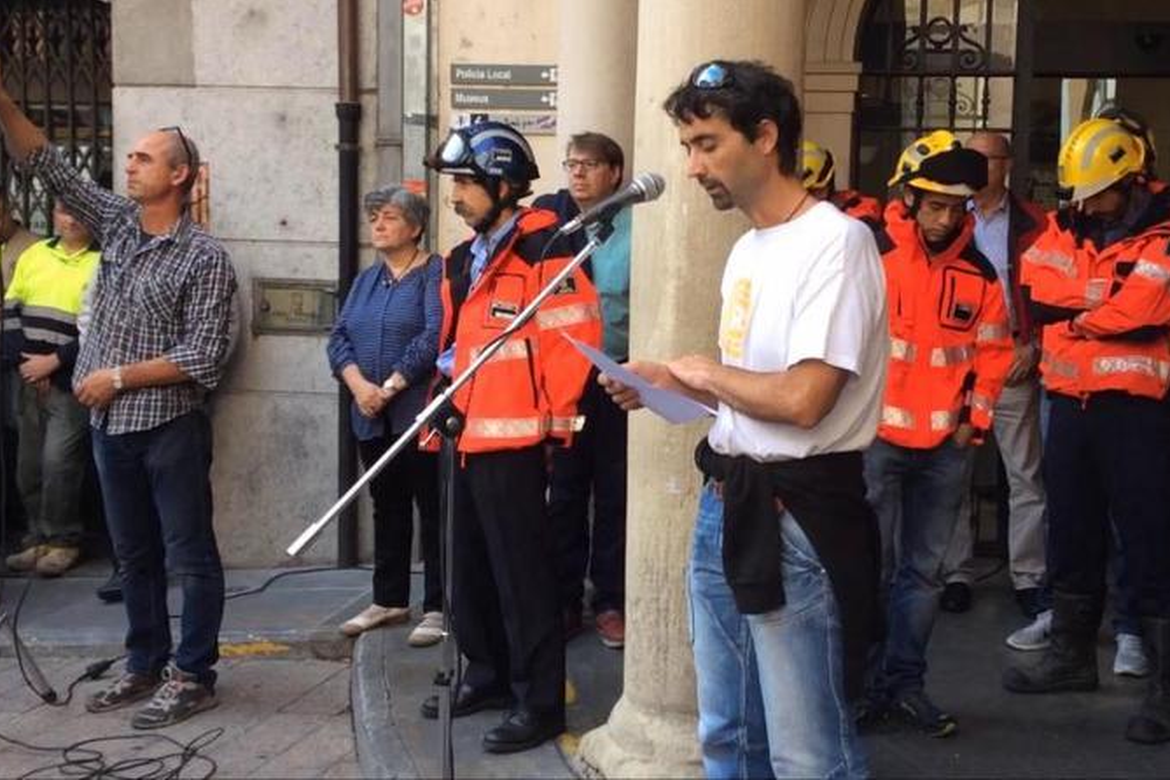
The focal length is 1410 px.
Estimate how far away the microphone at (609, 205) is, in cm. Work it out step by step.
Opposite edges: (560, 228), (665, 183)
True size parallel to the image plane ≈ 28.3 cm
Apparent size = √((665 − 560)² + (228 − 183)²) = 114 px
Depth = focal length × true size ÷ apparent size = 1410 × 28.3 ÷ 114 = 350.0 cm
